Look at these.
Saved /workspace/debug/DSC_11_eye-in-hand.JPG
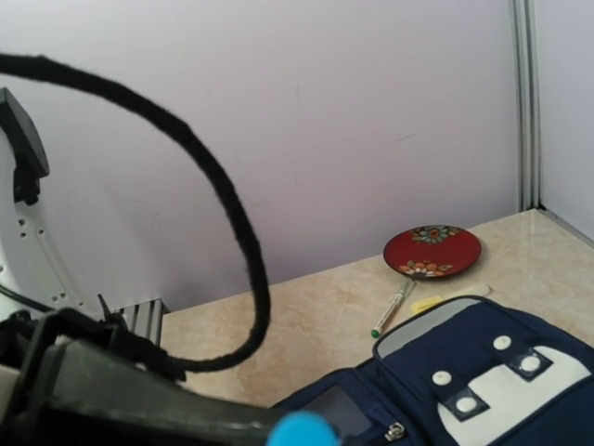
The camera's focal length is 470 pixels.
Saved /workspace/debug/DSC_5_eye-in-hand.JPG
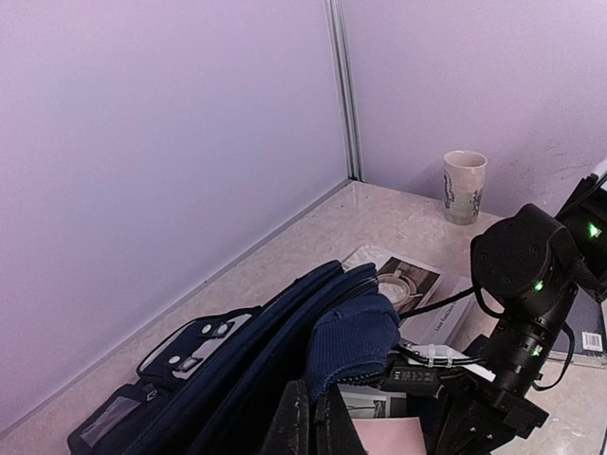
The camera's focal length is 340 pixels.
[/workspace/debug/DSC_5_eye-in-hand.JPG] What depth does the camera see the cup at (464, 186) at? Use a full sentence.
The estimated depth of the cup at (464, 186) from the camera is 0.613 m.
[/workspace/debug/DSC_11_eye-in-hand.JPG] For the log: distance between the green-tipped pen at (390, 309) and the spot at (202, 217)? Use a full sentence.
The green-tipped pen at (390, 309) and the spot at (202, 217) sit about 0.339 m from each other.
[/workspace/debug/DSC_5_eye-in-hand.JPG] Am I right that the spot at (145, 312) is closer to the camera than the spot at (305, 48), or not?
Yes
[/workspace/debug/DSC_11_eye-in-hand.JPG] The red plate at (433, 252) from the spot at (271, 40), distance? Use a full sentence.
The segment joining the red plate at (433, 252) and the spot at (271, 40) has a length of 0.427 m.
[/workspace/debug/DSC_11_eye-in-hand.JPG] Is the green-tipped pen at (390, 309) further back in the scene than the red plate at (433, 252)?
No
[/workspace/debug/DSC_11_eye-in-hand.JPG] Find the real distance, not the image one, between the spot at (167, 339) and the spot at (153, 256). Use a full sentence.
Going straight from the spot at (167, 339) to the spot at (153, 256) covers 0.152 m.
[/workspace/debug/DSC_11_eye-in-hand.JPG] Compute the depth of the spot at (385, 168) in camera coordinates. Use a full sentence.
The spot at (385, 168) appears at a camera distance of 0.805 m.
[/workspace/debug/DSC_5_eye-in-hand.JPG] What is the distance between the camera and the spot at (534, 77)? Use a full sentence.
The estimated depth of the spot at (534, 77) from the camera is 0.517 m.
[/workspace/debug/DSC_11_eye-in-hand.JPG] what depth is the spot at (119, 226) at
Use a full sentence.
The z-distance from the camera to the spot at (119, 226) is 0.762 m.
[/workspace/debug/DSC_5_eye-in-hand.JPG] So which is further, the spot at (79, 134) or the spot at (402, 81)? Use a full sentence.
Of the spot at (79, 134) and the spot at (402, 81), the more distant from the viewpoint is the spot at (402, 81).
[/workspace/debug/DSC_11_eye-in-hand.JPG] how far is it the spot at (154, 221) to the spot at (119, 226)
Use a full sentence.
The distance of the spot at (154, 221) from the spot at (119, 226) is about 0.060 m.
